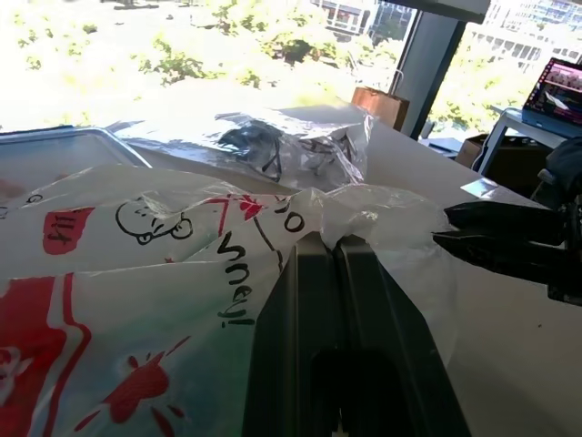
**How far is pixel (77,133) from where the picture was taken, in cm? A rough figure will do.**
32 centimeters or so.

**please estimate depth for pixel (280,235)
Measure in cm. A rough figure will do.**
Close to 11 centimeters.

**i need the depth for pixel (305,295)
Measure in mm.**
Depth: 68 millimeters.

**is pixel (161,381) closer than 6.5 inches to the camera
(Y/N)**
Y

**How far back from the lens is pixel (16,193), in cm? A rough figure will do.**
About 24 centimeters from the camera.

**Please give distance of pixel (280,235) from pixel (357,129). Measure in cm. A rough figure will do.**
They're about 50 centimeters apart.

